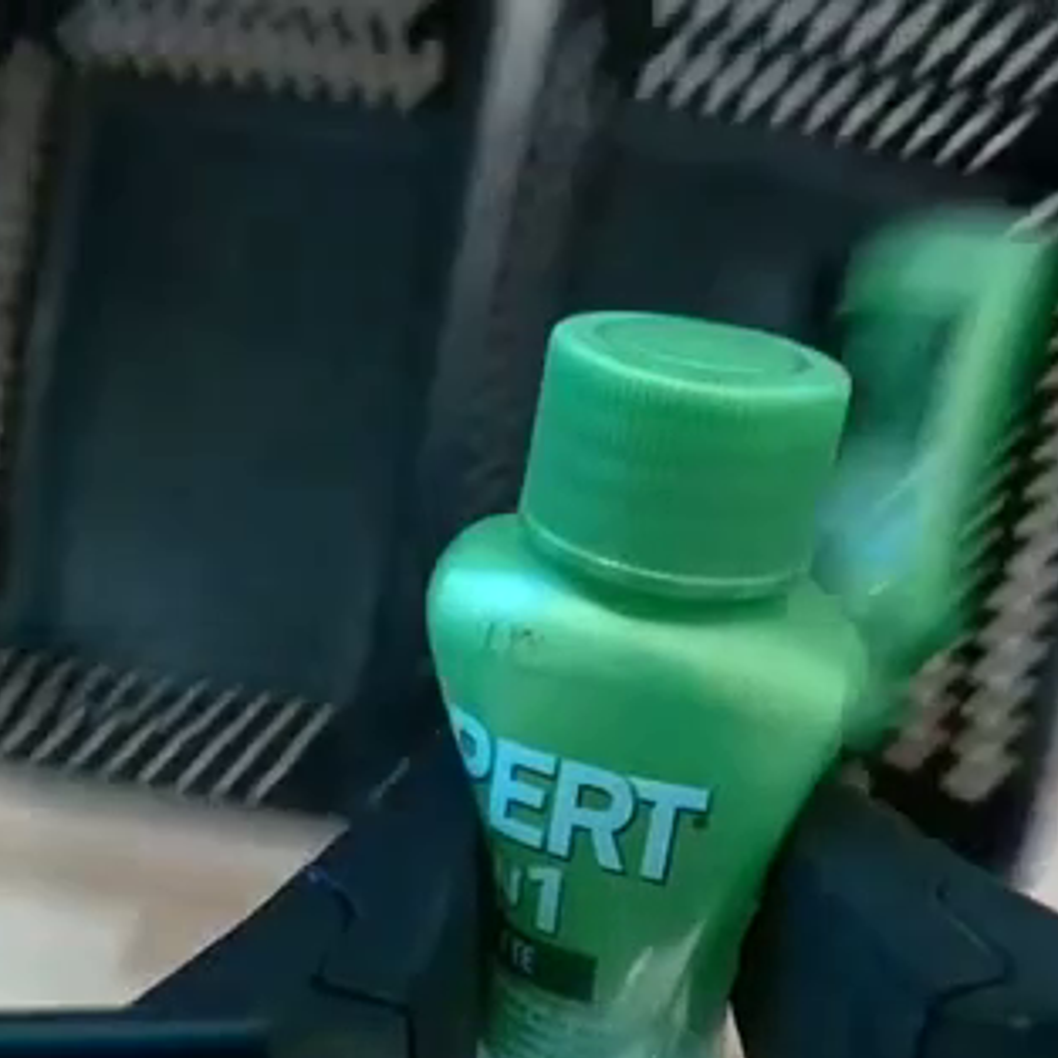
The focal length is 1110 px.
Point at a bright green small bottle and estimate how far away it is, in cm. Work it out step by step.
Pixel: (647, 654)
Opposite edges: (472, 774), (837, 752)
Size in the image = √((837 - 472)² + (774 - 752)²) = 366 px
True size ≈ 2.6 cm
Depth = focal length × true size / size in the image = 1110 × 2.6 / 366 = 7.9 cm
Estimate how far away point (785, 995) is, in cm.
8.1
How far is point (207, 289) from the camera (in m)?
0.236
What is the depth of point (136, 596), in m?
0.239
